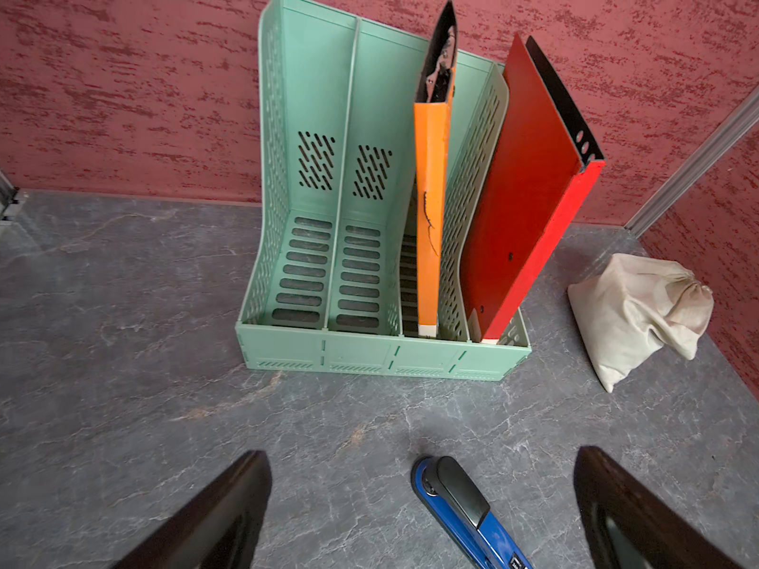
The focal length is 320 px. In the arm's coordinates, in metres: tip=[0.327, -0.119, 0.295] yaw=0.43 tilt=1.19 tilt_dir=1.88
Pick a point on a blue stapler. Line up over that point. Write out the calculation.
Blue stapler: pixel (446, 489)
Spot straight below the gripper: (340, 537)
Gap right in the picture ≈ 0.088 m
Gap up in the picture ≈ 0.032 m
Picture right, in the arm's axes = (cos(yaw), sin(yaw)) = (cos(0.43), sin(0.43)) = (0.909, 0.417)
Picture up, in the arm's axes = (-sin(yaw), cos(yaw)) = (-0.417, 0.909)
Move = gap right × picture right + gap up × picture up = 0.088 × (0.909, 0.417) + 0.032 × (-0.417, 0.909) = (0.067, 0.066) m
Goal = tip + move = (0.327, -0.119) + (0.067, 0.066) = (0.394, -0.053) m
Length of the move = √(0.067² + 0.066²) = 0.094 m
Lined up before the move (within 0.02 m)? 0.094 ≥ 0.02, so no
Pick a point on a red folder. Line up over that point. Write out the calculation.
Red folder: pixel (547, 162)
Spot straight below the gripper: (340, 537)
Gap right in the picture ≈ 0.098 m
Gap up in the picture ≈ 0.198 m
Picture right, in the arm's axes = (cos(yaw), sin(yaw)) = (cos(0.43), sin(0.43)) = (0.909, 0.417)
Picture up, in the arm's axes = (-sin(yaw), cos(yaw)) = (-0.417, 0.909)
Move = gap right × picture right + gap up × picture up = 0.098 × (0.909, 0.417) + 0.198 × (-0.417, 0.909) = (0.007, 0.221) m
Goal = tip + move = (0.327, -0.119) + (0.007, 0.221) = (0.334, 0.102) m
Length of the move = √(0.007² + 0.221²) = 0.221 m
Lined up before the move (within 0.02 m)? 0.221 ≥ 0.02, so no
